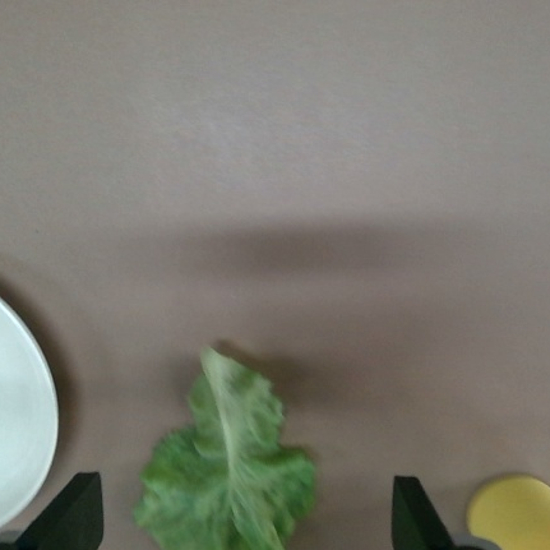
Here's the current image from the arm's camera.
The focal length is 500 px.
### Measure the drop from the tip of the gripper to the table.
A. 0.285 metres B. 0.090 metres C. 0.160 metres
C

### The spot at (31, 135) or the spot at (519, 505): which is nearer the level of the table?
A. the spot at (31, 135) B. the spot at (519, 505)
A

